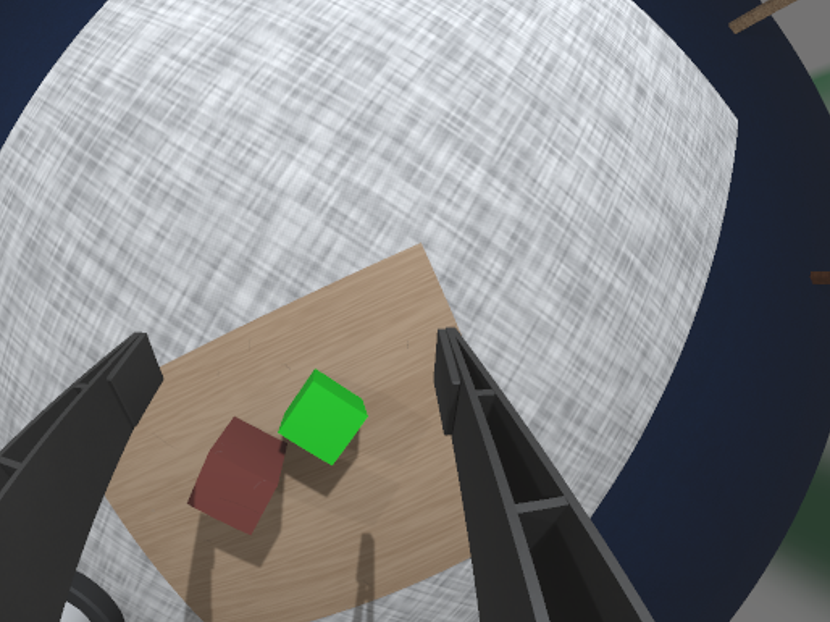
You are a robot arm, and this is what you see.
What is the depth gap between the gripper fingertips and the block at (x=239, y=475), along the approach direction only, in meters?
0.017 m more.
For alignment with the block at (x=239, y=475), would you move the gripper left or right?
Confirmed: left.
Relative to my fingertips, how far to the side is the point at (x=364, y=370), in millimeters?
Maybe 20 mm to the right.
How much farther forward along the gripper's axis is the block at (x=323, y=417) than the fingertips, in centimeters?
Close to 4.9 cm.
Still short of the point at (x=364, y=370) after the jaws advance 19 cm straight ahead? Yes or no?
No
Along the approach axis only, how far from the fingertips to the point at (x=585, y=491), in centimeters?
The point at (x=585, y=491): 5.8 cm.
